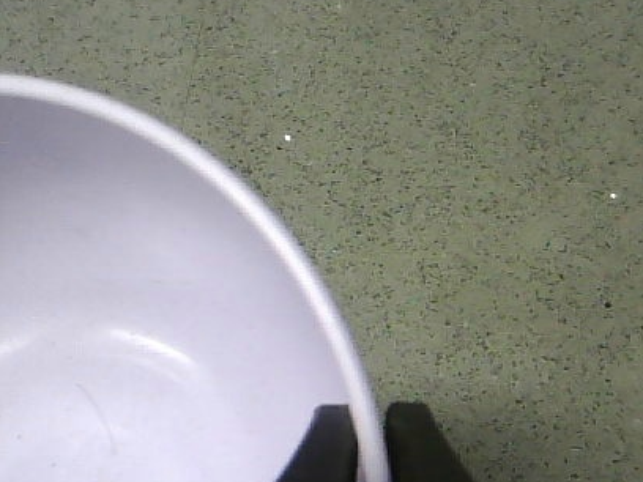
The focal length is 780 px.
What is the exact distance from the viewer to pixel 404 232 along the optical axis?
1.397 ft

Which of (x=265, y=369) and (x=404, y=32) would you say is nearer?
(x=265, y=369)

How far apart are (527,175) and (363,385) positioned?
0.354 metres

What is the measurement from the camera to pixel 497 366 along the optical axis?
37.8cm

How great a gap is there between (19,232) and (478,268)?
0.292 metres

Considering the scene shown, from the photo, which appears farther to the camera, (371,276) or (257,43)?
(257,43)

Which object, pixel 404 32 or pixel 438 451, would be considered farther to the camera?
pixel 404 32

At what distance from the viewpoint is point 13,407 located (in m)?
0.163

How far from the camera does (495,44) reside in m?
0.504

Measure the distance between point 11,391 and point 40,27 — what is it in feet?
1.412

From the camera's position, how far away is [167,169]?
13.7 cm

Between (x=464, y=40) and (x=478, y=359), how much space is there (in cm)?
23.0

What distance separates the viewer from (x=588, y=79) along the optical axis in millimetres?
482

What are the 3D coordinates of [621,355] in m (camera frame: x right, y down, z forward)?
(0.148, 0.057, 0.376)

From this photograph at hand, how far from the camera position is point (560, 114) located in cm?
46.7

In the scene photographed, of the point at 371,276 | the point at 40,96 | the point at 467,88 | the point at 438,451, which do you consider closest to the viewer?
the point at 438,451

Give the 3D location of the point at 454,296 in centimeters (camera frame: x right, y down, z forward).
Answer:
(6.9, 2.9, 40.1)

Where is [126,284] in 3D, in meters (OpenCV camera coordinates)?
(-0.038, 0.009, 0.157)

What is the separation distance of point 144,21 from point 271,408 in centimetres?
44.0

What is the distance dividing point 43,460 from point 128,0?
44.6 centimetres

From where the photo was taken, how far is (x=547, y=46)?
50.0 centimetres

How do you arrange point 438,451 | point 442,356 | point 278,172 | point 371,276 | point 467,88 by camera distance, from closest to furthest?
point 438,451, point 442,356, point 371,276, point 278,172, point 467,88

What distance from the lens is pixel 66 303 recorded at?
0.530 feet
